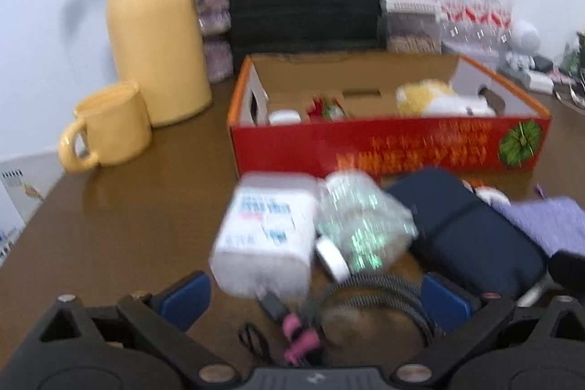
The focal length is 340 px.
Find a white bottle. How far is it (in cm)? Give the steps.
Position in the image: (266, 231)
Edge pixels: (219, 229), (315, 242)
Apparent size = √((315 − 219)² + (242 − 229)²) = 97 px
Physical size ≈ 6.4 cm
Distance from the camera = focal length × physical size / apparent size = 340 × 6.4 / 97 = 22.4 cm
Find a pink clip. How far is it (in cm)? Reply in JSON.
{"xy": [300, 344], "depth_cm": 16.9}
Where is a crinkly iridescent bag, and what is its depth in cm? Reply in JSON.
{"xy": [364, 222], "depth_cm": 20.5}
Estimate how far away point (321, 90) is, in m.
0.480
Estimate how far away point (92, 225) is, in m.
0.280
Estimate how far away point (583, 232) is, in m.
0.221
